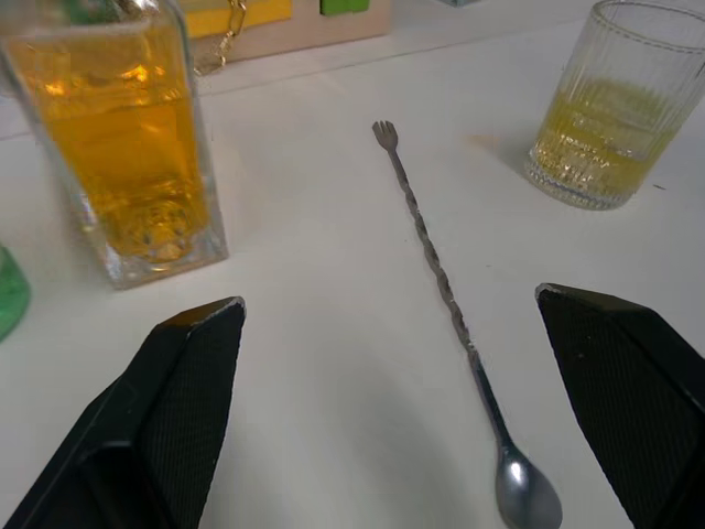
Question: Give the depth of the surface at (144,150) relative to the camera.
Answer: 15.7 centimeters

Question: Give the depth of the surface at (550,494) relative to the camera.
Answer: 14.3 centimeters

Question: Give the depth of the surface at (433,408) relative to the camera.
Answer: 16.3 centimeters

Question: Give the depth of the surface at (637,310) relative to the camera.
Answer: 7.6 centimeters

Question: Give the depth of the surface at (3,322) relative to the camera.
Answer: 16.2 centimeters

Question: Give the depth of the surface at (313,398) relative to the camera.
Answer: 16.2 centimeters

